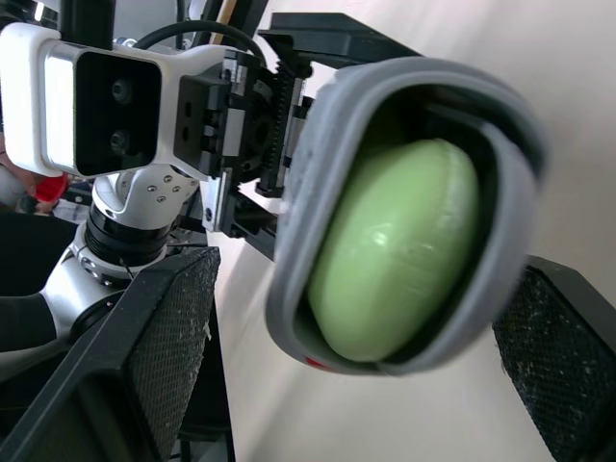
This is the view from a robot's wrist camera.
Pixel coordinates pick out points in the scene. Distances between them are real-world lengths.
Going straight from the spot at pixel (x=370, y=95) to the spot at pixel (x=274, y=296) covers 3.9cm.
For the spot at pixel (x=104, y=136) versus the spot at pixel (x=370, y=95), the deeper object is the spot at pixel (x=104, y=136).
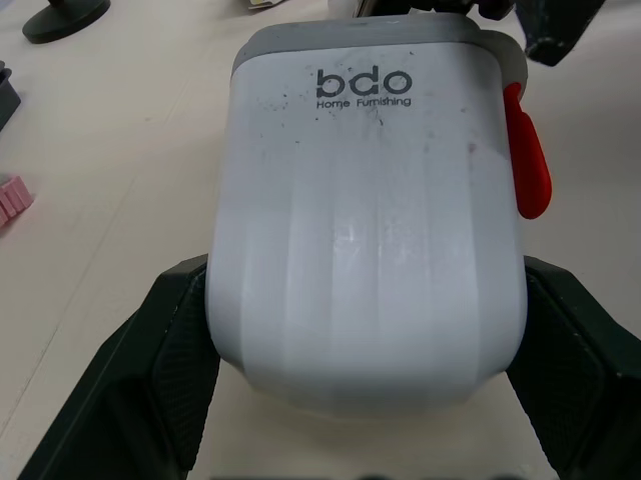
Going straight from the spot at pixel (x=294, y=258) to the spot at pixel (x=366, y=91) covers 3.8cm.
